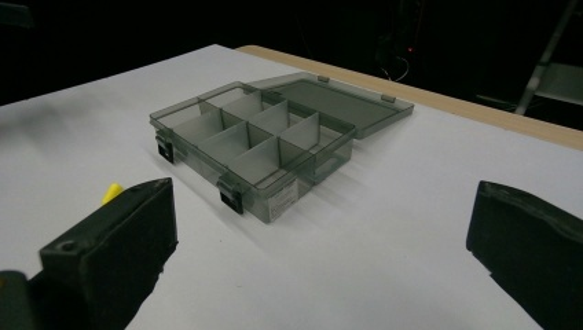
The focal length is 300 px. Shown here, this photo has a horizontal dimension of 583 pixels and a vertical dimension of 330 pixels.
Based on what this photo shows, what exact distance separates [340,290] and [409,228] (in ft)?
0.267

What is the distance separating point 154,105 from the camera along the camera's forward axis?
18.21 inches

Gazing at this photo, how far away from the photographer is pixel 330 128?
0.329 meters

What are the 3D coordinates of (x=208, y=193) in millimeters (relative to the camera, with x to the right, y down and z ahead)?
(-81, 28, 294)

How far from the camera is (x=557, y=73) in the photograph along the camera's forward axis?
4.047 ft

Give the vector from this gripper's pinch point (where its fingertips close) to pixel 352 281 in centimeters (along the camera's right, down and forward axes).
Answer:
(3.5, 7.6, 9.9)

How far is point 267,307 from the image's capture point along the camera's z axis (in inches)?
7.88

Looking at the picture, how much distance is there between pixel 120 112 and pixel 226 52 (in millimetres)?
284

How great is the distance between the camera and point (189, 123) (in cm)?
32.5

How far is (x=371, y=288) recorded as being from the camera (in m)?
0.206

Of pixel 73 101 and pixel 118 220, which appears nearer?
pixel 118 220

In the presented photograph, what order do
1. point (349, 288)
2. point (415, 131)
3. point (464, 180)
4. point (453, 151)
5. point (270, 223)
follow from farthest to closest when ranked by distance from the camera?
point (415, 131) → point (453, 151) → point (464, 180) → point (270, 223) → point (349, 288)

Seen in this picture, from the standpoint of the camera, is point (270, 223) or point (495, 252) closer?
point (495, 252)

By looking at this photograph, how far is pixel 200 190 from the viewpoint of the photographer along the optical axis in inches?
11.72

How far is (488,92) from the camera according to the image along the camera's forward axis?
4.694 ft

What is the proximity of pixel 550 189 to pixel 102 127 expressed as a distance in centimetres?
52.4

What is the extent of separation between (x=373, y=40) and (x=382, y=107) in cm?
107.2

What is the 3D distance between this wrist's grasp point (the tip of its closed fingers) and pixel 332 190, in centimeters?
18.0

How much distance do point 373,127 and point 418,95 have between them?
0.183 m

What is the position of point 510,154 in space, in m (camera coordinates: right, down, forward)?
(0.229, -0.011, 0.308)

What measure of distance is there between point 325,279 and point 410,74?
1515mm

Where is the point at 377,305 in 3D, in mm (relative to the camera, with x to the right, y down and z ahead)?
(57, 93, 196)

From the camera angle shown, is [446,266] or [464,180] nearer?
[446,266]

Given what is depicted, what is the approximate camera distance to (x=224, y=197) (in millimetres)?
269

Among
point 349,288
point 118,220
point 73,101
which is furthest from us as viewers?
point 73,101

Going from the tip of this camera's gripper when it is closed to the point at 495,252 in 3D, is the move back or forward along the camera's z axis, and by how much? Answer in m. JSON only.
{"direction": "back", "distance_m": 0.036}

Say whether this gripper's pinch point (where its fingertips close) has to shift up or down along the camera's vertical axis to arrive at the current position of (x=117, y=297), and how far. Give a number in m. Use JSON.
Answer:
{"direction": "down", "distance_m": 0.021}
